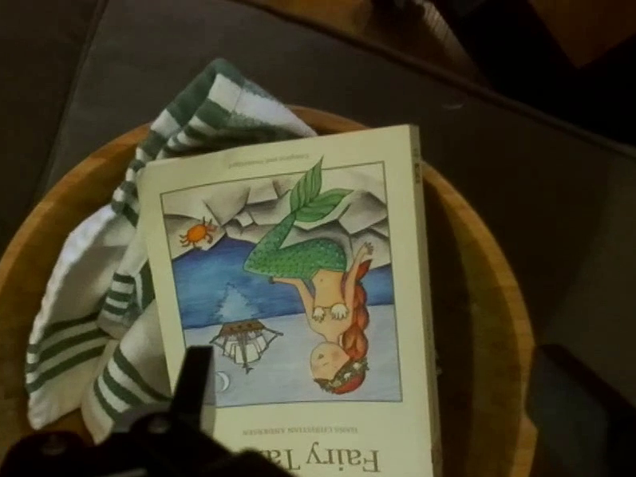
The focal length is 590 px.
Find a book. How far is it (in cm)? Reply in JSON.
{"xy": [285, 220], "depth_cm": 27.5}
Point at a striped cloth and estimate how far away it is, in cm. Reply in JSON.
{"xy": [93, 365], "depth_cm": 34.5}
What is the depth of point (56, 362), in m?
0.324
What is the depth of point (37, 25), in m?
0.436
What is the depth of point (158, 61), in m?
0.427
